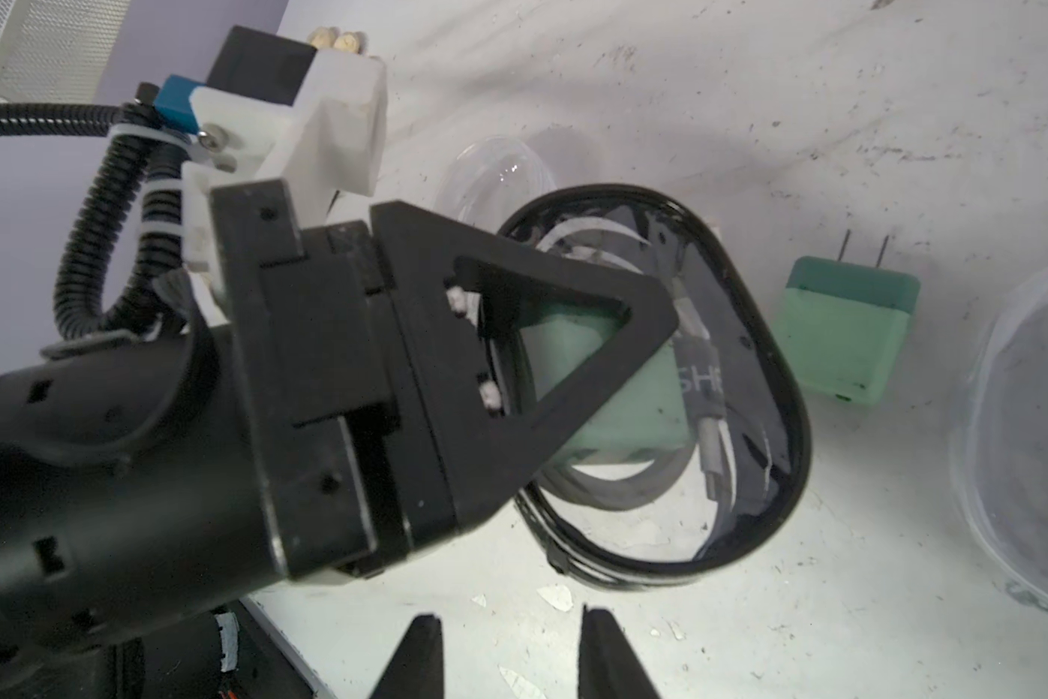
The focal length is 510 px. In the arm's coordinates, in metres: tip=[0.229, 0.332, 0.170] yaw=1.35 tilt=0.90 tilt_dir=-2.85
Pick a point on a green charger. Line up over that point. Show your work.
Green charger: pixel (842, 326)
Going straight down, the gripper lands at: (693, 571)
Gap right in the picture ≈ 0.068 m
Gap up in the picture ≈ 0.085 m
Picture right, in the arm's axes = (cos(yaw), sin(yaw)) = (cos(1.35), sin(1.35)) = (0.219, 0.976)
Picture up, in the arm's axes = (-sin(yaw), cos(yaw)) = (-0.976, 0.219)
Move = gap right × picture right + gap up × picture up = 0.068 × (0.219, 0.976) + 0.085 × (-0.976, 0.219) = (-0.068, 0.085) m
New position = tip + move = (0.229, 0.332) + (-0.068, 0.085) = (0.161, 0.417) m
Length of the move = √((-0.068)² + 0.085²) = 0.109 m
Already lined up (within 0.02 m)? 0.109 ≥ 0.02, so no
